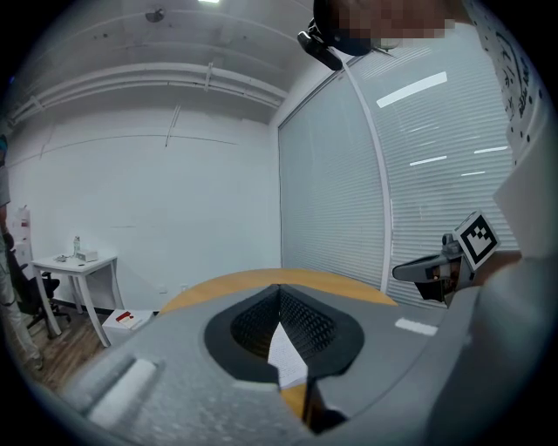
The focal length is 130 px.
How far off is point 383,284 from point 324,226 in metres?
0.577

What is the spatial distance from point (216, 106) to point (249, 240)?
6.922 feet

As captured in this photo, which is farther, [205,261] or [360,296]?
[205,261]

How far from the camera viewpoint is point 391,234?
1.923ft

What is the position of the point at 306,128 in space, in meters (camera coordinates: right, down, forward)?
(0.284, -0.972, 1.193)

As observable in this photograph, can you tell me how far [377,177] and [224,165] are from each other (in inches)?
65.34

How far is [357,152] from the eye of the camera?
755 mm

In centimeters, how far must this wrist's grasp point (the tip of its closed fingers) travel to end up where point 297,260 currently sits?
124.1

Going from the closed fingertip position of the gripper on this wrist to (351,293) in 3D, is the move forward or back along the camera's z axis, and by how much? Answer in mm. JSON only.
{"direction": "forward", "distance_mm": 454}

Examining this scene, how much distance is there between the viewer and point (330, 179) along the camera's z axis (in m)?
0.973

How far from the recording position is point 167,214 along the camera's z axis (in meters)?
1.224

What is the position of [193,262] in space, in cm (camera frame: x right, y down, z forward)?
(-99.8, 48.1, 133.2)

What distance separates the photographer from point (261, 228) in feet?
5.818

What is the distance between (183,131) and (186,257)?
1608 millimetres

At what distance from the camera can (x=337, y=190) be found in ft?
2.994

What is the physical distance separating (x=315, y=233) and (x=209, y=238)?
1188 millimetres

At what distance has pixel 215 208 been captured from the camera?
1.503 metres

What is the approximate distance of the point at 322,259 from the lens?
1024mm

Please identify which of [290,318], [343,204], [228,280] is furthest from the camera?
[343,204]

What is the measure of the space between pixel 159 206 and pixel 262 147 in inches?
63.84

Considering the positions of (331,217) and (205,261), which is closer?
(331,217)

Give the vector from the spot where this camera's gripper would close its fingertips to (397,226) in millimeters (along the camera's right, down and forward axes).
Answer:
(620, -23, 453)

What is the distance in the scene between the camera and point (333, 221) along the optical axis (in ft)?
3.096

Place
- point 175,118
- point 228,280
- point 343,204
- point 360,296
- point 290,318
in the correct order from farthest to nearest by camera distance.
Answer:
point 175,118 > point 343,204 > point 228,280 > point 360,296 > point 290,318

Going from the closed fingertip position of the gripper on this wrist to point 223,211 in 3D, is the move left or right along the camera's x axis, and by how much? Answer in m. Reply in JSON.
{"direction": "left", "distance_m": 0.693}

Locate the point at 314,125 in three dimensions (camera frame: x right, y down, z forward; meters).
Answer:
(0.342, -0.942, 1.093)

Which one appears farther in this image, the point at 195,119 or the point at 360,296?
the point at 195,119
